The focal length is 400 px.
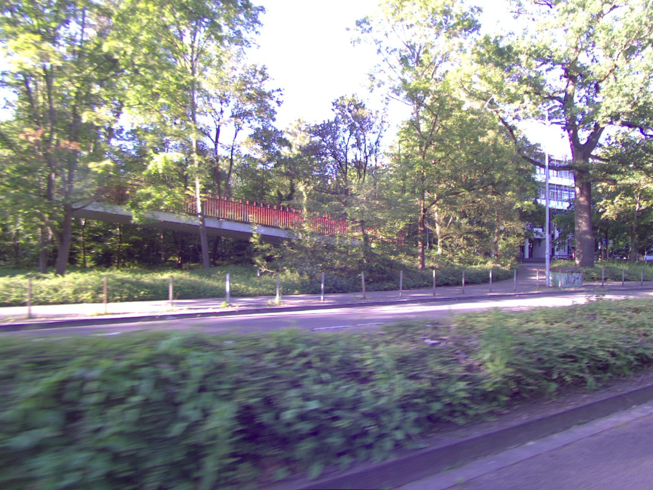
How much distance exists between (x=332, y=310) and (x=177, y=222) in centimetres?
1248

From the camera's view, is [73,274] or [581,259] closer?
[73,274]

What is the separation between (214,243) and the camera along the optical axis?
83.4 ft

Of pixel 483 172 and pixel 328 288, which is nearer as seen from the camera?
pixel 328 288

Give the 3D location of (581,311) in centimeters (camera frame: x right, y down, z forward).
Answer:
(354, 88, 542)

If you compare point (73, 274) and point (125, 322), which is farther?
point (73, 274)

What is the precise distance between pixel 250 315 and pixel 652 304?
27.2 feet

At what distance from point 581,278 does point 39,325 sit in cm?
2459

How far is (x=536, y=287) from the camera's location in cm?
1740

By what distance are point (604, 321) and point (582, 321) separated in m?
0.36

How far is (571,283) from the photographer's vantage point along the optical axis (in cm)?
1942

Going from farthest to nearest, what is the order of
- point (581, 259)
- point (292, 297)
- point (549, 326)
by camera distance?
1. point (581, 259)
2. point (292, 297)
3. point (549, 326)

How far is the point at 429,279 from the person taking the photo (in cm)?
1897

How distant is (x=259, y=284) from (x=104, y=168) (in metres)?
6.28

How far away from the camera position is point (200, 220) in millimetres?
19398

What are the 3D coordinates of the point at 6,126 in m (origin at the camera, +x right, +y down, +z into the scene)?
(-11.26, -4.02, 14.70)

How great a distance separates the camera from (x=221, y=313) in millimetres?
10892

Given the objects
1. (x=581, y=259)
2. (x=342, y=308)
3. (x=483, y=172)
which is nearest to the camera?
(x=342, y=308)

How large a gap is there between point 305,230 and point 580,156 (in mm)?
19875

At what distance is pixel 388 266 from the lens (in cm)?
2103

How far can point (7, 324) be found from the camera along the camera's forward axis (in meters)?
9.03

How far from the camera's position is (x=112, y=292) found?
1292 cm

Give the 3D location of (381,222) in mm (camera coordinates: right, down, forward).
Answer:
(2437, -951, 17650)
